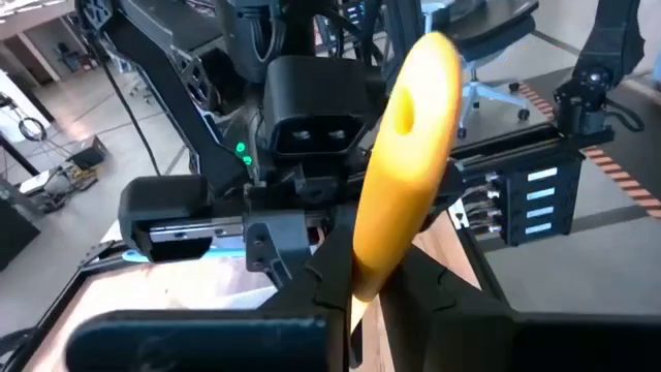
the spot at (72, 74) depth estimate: 4.79 m.
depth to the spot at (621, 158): 1.64 m.
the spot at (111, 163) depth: 3.90 m.
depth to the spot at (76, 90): 4.85 m.
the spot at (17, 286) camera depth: 2.45 m.
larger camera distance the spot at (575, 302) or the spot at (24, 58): The spot at (24, 58).
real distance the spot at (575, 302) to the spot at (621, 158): 0.92 m.
